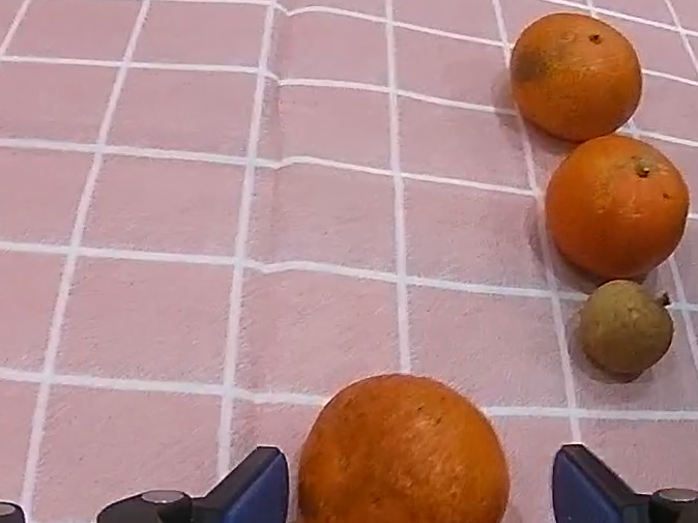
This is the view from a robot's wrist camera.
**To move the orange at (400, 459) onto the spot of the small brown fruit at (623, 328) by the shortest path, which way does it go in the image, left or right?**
right

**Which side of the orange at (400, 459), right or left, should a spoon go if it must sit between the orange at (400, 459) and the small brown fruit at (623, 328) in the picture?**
right

